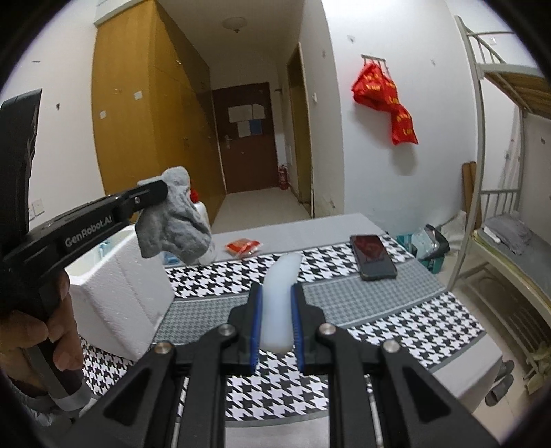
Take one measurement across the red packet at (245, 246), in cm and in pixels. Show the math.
Actual size ≈ 8.4 cm
Edges: (227, 251), (260, 243)
Size in the image = sqrt((260 - 227)^2 + (251 - 243)^2) = 34 px
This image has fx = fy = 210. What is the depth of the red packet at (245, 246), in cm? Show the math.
Distance = focal length * actual size / size in the image = 210 * 8.4 / 34 = 51.9 cm
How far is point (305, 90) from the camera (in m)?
1.747
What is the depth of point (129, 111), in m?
1.061
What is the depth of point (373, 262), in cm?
40.2
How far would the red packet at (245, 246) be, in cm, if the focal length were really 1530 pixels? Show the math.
Distance = focal length * actual size / size in the image = 1530 * 8.4 / 34 = 378.0 cm
